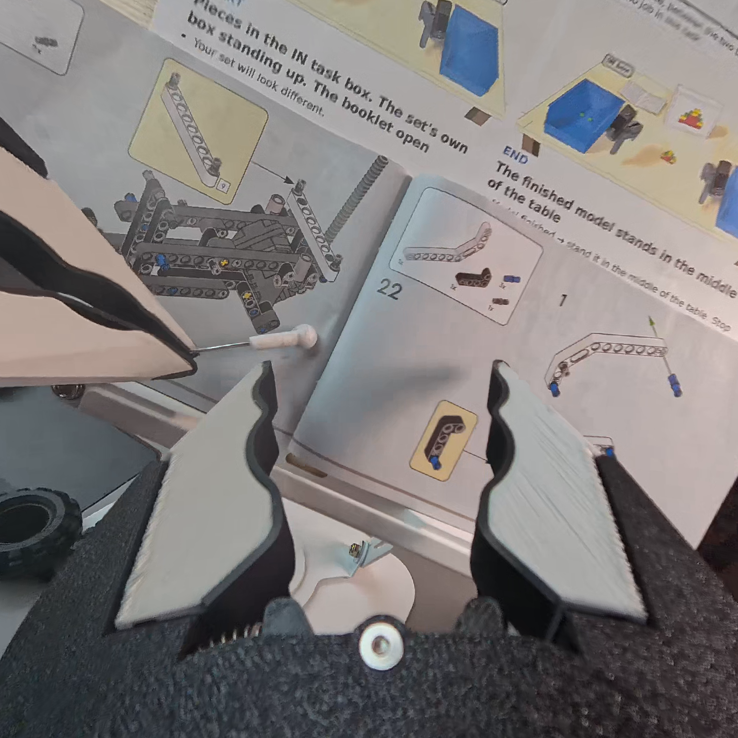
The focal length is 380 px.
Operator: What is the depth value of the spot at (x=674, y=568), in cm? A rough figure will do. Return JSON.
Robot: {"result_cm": 6}
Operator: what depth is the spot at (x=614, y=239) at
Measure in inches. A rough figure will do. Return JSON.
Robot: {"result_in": 6}
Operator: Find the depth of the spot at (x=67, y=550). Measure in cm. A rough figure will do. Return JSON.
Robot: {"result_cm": 23}
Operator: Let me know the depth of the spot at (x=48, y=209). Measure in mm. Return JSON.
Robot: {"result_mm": 113}
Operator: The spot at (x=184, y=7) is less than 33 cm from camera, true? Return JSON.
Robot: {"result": true}
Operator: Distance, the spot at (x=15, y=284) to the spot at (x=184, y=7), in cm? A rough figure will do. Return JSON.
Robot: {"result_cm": 14}
